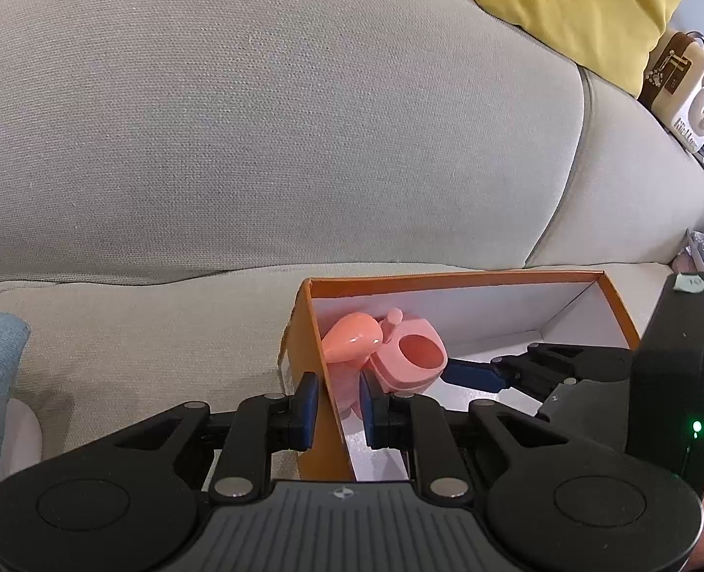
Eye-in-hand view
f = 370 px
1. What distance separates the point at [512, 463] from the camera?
Approx. 6.2 cm.
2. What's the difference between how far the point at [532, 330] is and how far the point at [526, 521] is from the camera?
Approx. 29.8 cm.
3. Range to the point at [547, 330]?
Approx. 34.0 cm.
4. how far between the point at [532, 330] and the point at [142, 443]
Approx. 36.3 cm.
